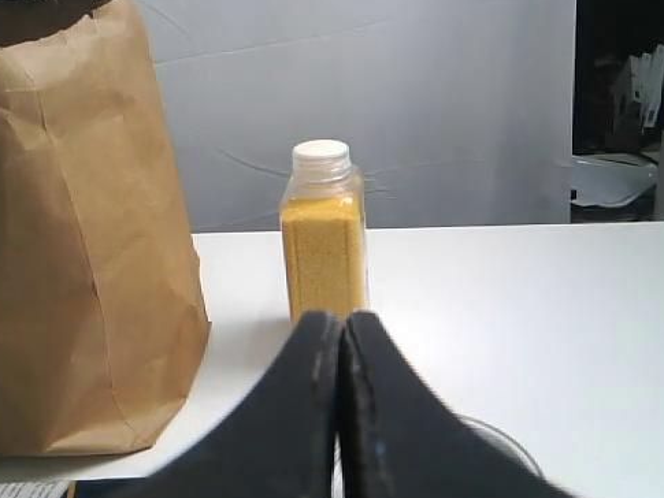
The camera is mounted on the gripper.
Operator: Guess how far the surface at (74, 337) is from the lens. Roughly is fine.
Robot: Approx. 15 in
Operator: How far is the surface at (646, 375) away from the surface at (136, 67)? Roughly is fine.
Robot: Approx. 16 in
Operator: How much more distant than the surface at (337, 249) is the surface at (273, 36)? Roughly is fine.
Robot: Approx. 16 in
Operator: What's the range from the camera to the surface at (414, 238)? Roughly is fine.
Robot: Approx. 27 in
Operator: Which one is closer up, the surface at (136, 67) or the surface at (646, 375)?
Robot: The surface at (136, 67)
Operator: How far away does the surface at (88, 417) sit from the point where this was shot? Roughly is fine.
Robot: Approx. 16 in
